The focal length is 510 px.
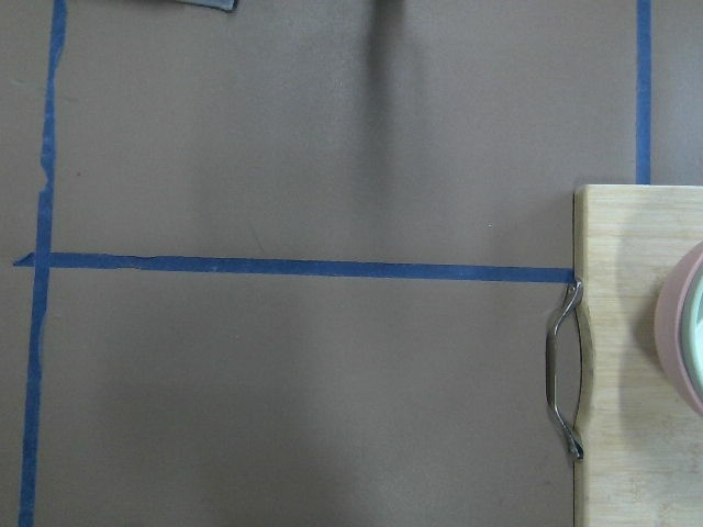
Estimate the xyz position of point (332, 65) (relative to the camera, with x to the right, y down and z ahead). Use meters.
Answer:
(-0.014, -0.133, 0.344)

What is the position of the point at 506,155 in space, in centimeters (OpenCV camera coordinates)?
(10.4, -7.2, 34.4)

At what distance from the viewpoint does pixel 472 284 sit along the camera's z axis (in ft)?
1.117

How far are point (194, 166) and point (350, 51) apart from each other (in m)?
0.131

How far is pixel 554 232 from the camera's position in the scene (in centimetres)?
34.3

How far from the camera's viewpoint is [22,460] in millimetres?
328

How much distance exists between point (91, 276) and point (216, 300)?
0.084 m

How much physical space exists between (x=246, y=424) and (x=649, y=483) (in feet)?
0.857

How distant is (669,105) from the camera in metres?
0.349

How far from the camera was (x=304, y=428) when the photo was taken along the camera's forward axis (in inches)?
13.15

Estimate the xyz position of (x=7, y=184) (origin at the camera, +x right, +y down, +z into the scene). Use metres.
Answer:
(-0.229, -0.051, 0.335)

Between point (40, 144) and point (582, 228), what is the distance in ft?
1.188

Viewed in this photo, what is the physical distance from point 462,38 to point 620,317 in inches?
8.36

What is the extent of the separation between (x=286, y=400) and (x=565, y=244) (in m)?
0.214

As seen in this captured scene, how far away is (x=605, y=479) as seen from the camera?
1.056 feet

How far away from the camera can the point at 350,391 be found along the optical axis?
1.102 feet

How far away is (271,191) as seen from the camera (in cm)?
33.9

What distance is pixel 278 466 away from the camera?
33.3 cm
